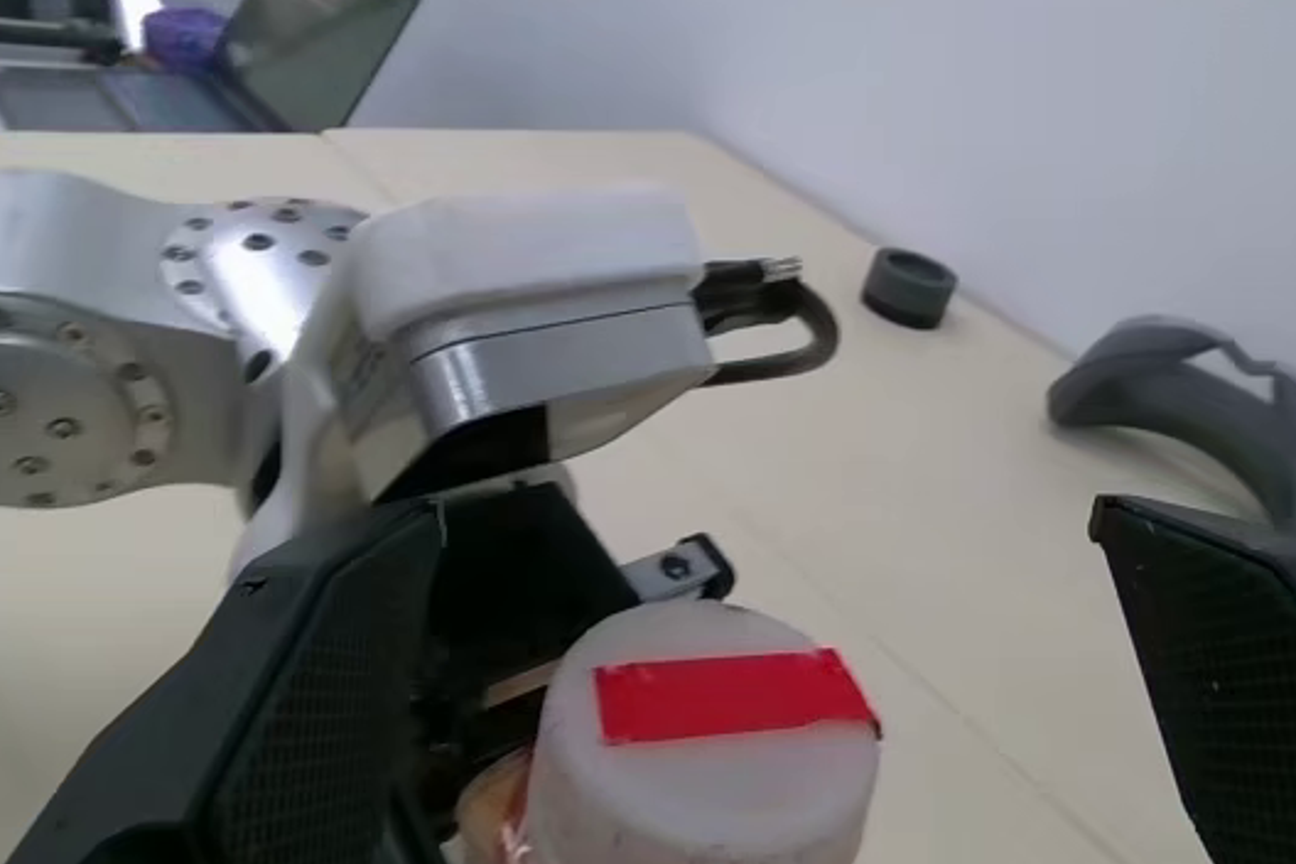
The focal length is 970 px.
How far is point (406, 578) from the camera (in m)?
0.090
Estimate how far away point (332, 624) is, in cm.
7.4
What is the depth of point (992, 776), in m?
0.341
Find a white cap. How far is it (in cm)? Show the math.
Position in the image: (698, 855)
Opposite edges: (536, 749), (862, 831)
Size in pixels = √((862 − 536)² + (831 − 749)²) = 336 px
Real size ≈ 3.5 cm
Depth = focal length × real size / size in pixels = 970 × 3.5 / 336 = 10.1 cm
